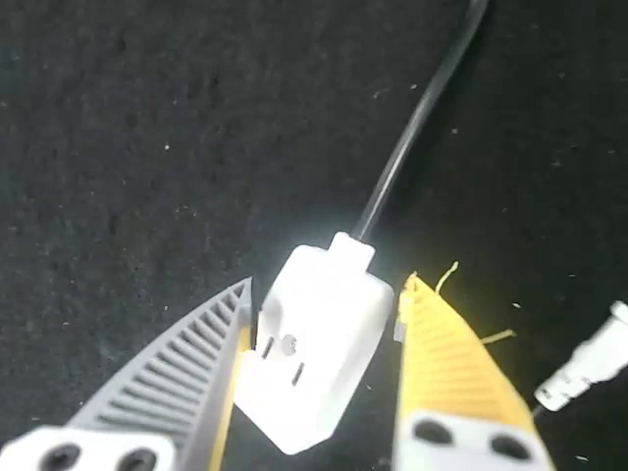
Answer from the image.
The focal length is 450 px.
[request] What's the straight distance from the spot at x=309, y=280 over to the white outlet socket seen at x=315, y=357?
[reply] 0.021 m or so.
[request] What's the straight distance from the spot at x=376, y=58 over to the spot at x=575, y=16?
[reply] 0.058 m or so.
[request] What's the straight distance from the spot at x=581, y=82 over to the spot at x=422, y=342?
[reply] 0.091 m or so.
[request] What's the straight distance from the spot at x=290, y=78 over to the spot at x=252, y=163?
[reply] 0.027 m or so.
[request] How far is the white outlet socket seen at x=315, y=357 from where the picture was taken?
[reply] It's roughly 0.120 m from the lens.
